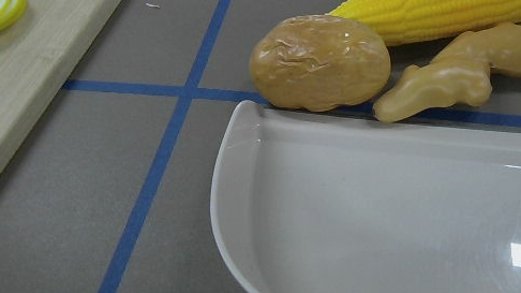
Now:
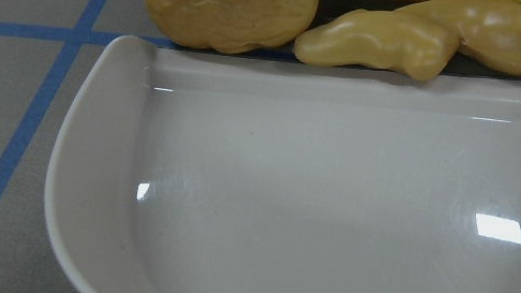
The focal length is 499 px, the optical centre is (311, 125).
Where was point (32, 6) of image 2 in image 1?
[149, 69]
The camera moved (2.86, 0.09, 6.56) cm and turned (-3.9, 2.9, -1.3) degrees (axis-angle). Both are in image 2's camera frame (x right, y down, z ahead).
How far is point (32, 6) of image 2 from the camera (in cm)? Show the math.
Same point in image 1: (149, 69)
Lens distortion: small
Without the rotation = (149, 69) rotated by (3.9, -2.9, 1.3) degrees = (120, 29)
Disparity in x = 120 - 32 = 88 px
Pixels from centre = 120 - 311 = -191 px
Depth = (focal length × move right - pixels from centre × move ahead) / disparity = (499 × 2.86 - (-191) × 6.56) / 88 = (1427.14 - (-1252.96)) / 88 = 2680.1 / 88 = 30.5 cm
